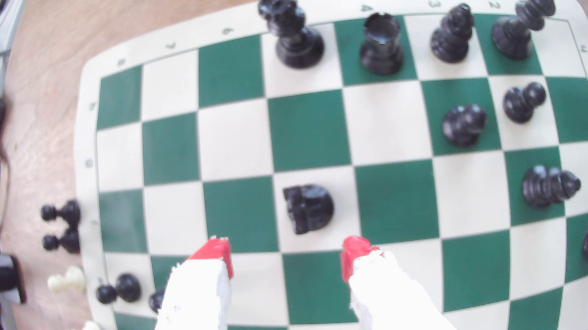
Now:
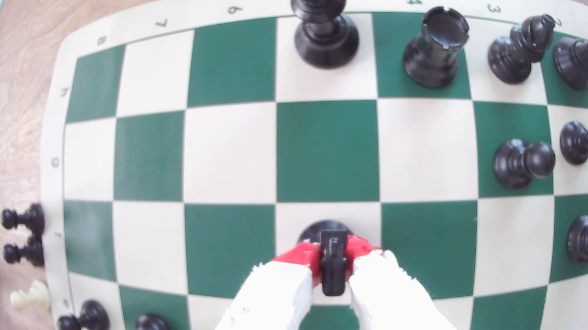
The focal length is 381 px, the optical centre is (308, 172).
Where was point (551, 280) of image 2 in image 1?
[513, 224]
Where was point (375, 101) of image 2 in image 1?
[341, 90]
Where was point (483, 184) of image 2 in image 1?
[436, 145]
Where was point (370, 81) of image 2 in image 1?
[336, 75]
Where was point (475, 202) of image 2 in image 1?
[430, 160]
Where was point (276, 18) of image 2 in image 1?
[260, 35]
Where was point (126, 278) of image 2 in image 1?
[156, 249]
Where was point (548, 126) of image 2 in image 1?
[489, 93]
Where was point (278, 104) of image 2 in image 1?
[268, 100]
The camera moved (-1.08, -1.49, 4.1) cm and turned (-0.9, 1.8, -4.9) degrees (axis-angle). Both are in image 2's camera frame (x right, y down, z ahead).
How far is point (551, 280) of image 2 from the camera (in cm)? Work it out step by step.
Same point in image 1: (513, 224)
Lens distortion: too large to triangulate
Depth ≈ 11.8 cm
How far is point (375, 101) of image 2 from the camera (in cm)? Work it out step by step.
Same point in image 1: (341, 90)
Lens distortion: small
Without the rotation = (341, 90) rotated by (0.9, -1.8, 4.9) degrees = (336, 87)
Parallax in x = 336 − 375 = -39 px
Pixels from centre = 336 − 308 = 28 px
Depth = (focal length × move right − pixels from centre × move ahead) / parallax = (381 × (-1.08) − 28 × 4.1) / (-39) = (-411.48 − 114.8) / (-39) = -526.28 / (-39) = 13.5 cm
